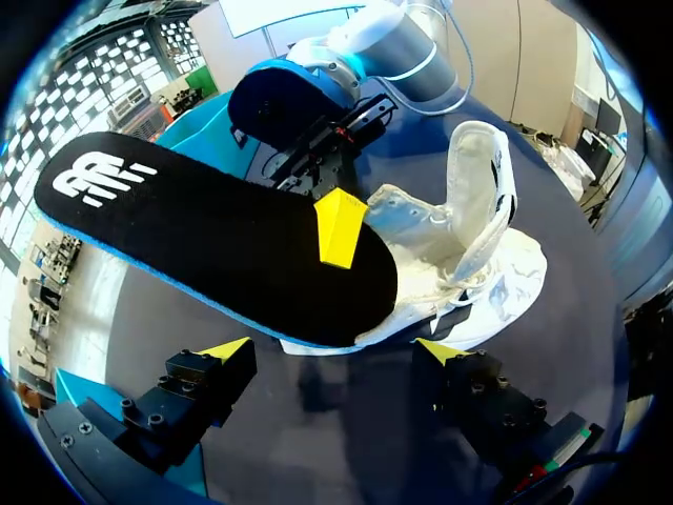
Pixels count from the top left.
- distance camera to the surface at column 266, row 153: 433 millimetres.
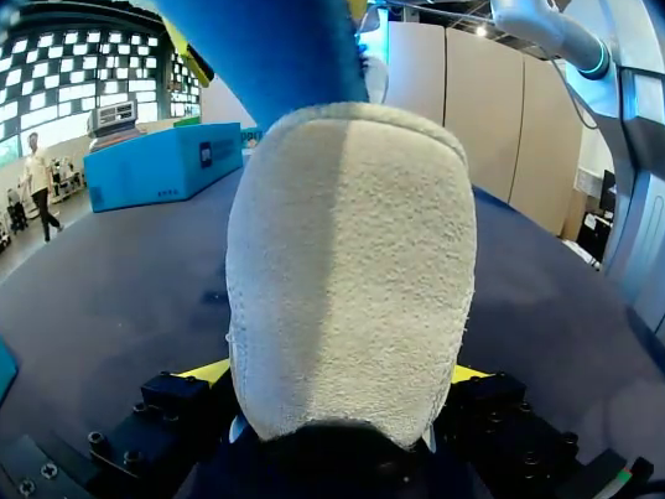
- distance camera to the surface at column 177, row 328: 153 millimetres.
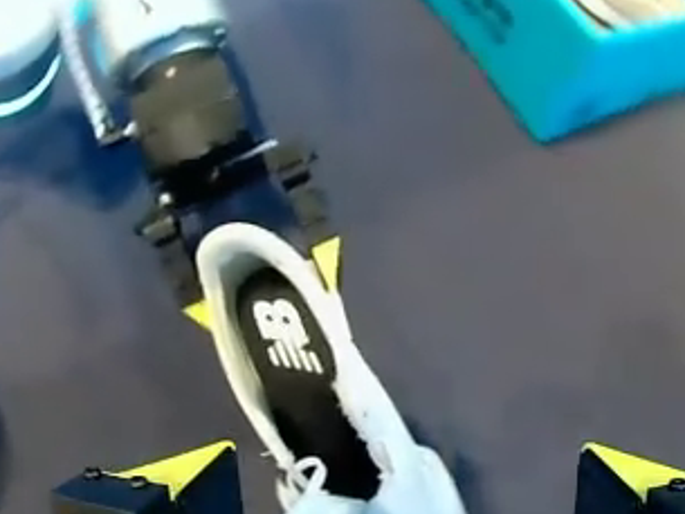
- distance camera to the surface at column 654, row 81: 365 millimetres.
